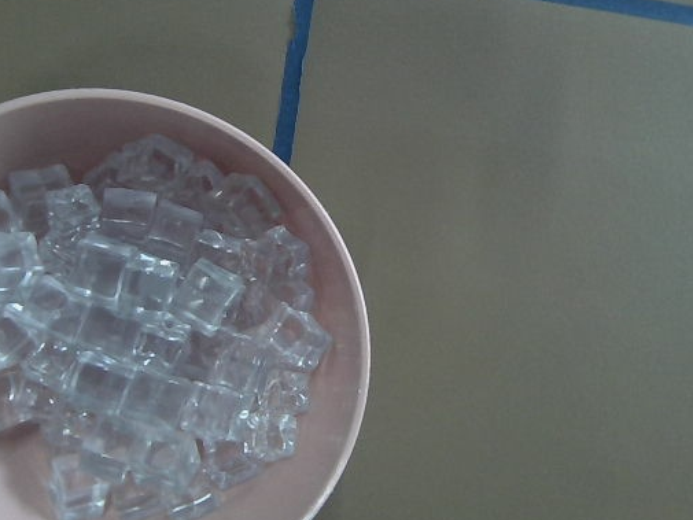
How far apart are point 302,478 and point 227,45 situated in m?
0.214

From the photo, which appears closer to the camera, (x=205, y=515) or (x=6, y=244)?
(x=6, y=244)

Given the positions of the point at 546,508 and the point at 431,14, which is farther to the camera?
the point at 546,508

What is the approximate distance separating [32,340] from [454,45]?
24.7cm

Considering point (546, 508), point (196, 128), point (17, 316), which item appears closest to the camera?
point (196, 128)

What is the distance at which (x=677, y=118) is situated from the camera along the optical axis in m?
0.338

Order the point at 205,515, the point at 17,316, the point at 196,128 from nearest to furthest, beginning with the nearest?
the point at 196,128 < the point at 17,316 < the point at 205,515

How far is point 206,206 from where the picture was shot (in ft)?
0.939

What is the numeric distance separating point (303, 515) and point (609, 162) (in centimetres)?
23.5

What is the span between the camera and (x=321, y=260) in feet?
0.905

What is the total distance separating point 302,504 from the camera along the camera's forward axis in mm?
258

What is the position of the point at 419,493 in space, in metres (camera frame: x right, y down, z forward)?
(0.040, 0.127, 0.350)

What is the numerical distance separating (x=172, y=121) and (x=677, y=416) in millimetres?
307

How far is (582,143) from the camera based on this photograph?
336mm

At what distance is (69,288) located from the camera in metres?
0.271

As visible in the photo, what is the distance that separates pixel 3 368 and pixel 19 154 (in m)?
0.094

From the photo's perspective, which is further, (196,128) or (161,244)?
(161,244)

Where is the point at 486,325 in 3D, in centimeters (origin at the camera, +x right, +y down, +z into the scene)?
(7.5, 3.5, 34.3)

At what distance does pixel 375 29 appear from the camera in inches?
12.84

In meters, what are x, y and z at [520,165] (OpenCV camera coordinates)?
(0.093, -0.050, 0.336)

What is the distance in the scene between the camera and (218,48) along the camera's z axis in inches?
12.75

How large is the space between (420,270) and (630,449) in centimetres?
15.4

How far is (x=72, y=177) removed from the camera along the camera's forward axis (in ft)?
0.945
